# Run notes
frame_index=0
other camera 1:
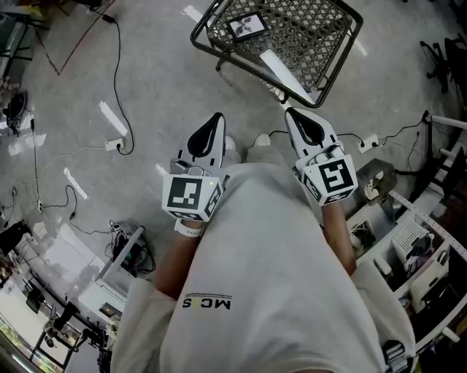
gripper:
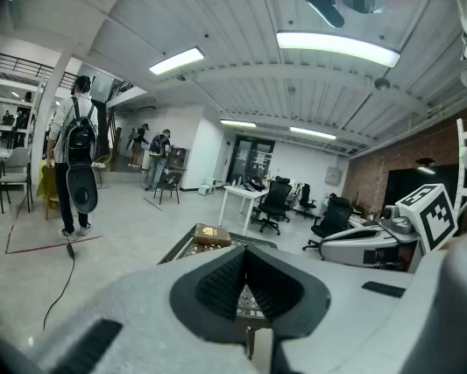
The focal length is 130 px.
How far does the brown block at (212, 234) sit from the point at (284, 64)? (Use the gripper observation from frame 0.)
242 cm
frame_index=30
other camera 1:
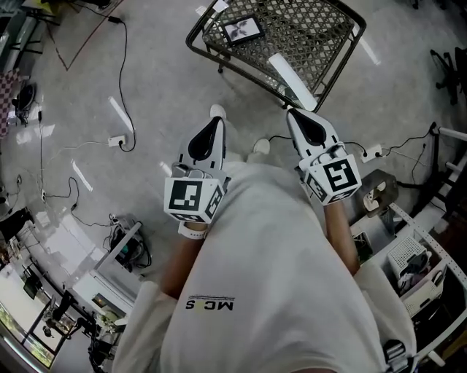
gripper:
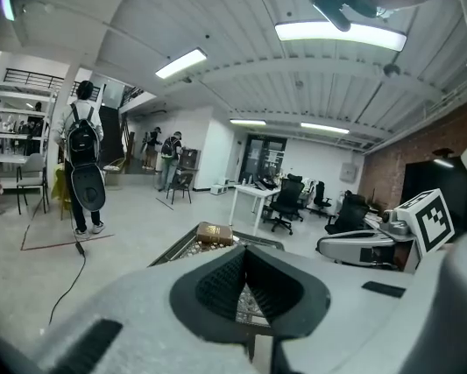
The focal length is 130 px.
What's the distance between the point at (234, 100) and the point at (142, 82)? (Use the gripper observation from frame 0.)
251 cm
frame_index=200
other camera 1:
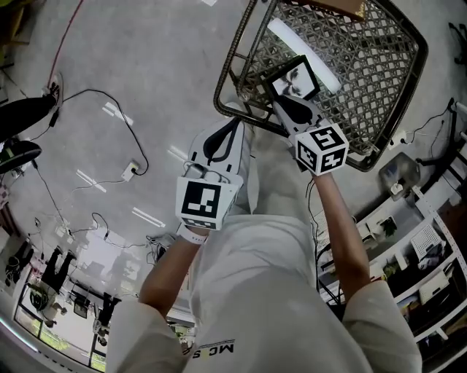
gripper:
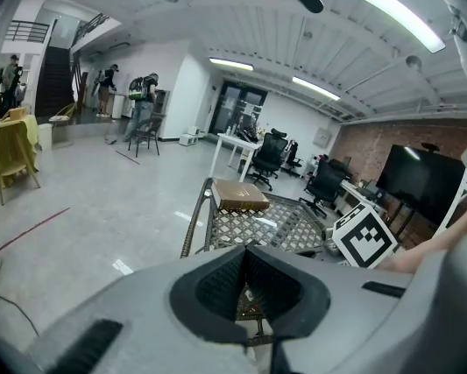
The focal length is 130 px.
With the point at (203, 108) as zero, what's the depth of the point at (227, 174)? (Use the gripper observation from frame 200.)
-151 cm
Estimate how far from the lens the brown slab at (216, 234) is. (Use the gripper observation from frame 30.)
76 cm
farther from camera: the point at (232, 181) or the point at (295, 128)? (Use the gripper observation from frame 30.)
the point at (232, 181)
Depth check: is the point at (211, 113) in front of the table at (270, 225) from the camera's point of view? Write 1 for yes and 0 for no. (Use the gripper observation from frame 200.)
0
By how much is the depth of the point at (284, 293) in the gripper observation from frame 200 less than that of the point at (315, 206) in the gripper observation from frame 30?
434 cm
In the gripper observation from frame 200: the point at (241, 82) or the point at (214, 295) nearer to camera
the point at (214, 295)
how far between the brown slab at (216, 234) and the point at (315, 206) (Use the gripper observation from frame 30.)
484 cm
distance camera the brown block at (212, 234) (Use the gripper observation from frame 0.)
78 cm
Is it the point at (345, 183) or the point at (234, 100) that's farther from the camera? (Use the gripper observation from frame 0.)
the point at (345, 183)
